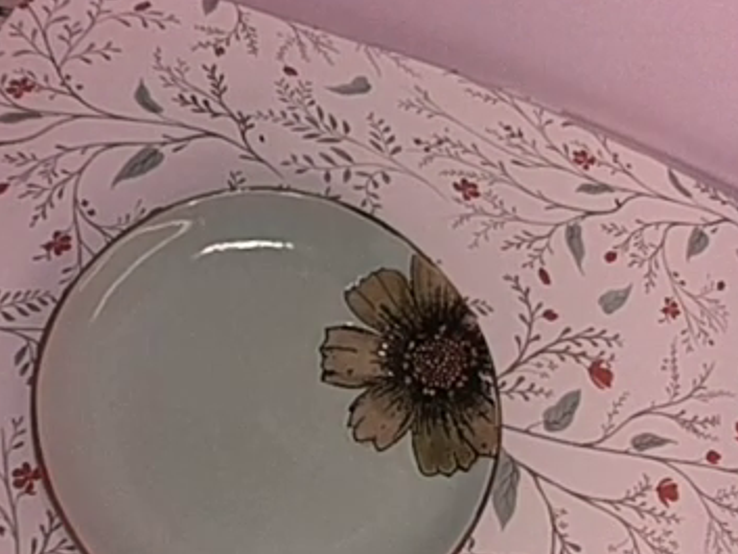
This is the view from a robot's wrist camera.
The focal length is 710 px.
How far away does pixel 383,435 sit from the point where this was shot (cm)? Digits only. 30.1
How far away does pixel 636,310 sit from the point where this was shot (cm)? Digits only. 39.4
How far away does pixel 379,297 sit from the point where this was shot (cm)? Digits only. 32.8
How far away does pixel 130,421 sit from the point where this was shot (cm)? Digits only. 27.1
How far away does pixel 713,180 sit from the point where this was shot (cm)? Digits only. 46.9
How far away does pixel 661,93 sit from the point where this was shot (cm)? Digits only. 43.5
